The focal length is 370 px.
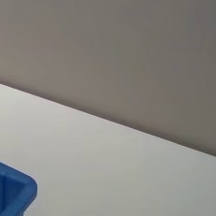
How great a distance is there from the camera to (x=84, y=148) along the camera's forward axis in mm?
444

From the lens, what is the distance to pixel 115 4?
1.573ft

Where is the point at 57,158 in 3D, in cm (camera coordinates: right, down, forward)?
(-5.8, 5.8, 41.7)

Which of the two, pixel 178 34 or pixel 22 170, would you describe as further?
pixel 178 34

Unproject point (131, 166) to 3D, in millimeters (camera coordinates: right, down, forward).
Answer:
(26, 69, 431)

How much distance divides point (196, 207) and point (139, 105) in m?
0.176

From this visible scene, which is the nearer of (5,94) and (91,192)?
(91,192)

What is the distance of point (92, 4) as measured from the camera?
0.487 m

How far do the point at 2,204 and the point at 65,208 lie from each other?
0.083 m

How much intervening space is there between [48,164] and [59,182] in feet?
0.100

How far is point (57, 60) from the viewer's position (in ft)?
1.739

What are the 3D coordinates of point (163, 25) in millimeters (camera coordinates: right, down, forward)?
(65, -99, 476)

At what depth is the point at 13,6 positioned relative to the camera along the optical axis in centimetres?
51.4

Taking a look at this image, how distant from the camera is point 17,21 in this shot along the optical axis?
0.522m

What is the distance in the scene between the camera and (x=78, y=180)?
0.391 metres

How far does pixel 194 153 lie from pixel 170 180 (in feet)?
0.239

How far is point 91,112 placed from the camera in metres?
0.549

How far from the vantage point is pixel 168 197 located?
1.310 ft

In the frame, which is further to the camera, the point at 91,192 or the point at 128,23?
the point at 128,23

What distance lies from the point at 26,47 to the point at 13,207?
333 millimetres

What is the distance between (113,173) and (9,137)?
13.2cm
